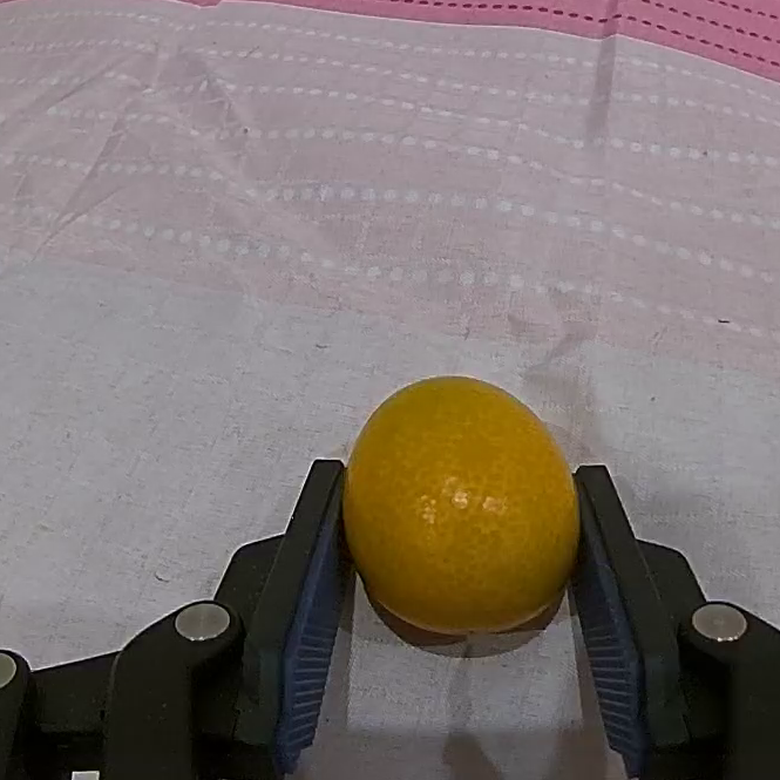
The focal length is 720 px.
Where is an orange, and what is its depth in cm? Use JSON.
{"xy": [460, 504], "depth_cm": 9.5}
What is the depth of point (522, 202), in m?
0.17
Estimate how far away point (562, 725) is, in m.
0.10
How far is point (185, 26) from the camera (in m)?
0.23
